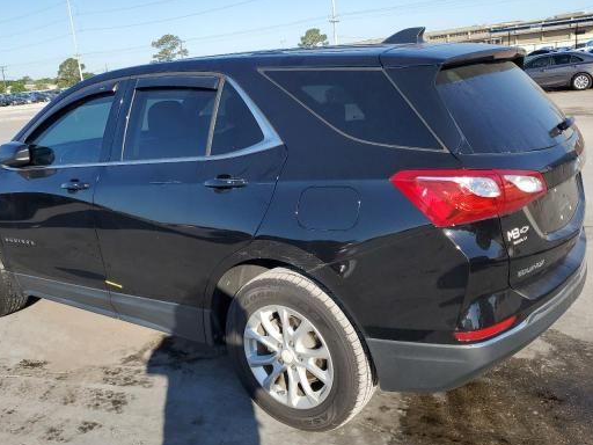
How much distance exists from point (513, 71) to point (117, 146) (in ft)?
7.33

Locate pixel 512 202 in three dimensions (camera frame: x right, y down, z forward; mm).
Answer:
(874, -81, 2469)

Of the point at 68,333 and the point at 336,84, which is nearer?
the point at 336,84

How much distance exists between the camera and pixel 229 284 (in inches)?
122

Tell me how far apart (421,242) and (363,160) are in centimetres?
44

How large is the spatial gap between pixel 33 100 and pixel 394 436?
7196cm

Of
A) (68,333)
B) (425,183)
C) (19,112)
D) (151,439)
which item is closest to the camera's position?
(425,183)

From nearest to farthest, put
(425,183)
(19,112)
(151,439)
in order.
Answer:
(425,183) → (151,439) → (19,112)

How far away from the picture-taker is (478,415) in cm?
301

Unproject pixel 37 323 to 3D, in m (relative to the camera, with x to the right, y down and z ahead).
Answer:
(-1.98, 0.77, 4.47)

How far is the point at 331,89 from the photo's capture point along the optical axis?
110 inches

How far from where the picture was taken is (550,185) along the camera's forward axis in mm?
2679

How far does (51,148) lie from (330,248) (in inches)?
92.5

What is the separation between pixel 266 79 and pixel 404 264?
1.17 metres

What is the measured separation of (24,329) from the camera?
14.3 ft

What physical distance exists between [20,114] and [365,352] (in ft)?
147

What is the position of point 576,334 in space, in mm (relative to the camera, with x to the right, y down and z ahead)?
(1754, 703, 3818)

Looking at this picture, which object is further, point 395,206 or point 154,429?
point 154,429

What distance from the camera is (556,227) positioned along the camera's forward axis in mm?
2799

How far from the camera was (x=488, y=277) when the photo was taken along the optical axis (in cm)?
243

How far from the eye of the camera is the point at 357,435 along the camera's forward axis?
9.50 feet

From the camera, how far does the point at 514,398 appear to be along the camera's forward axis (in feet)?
10.3
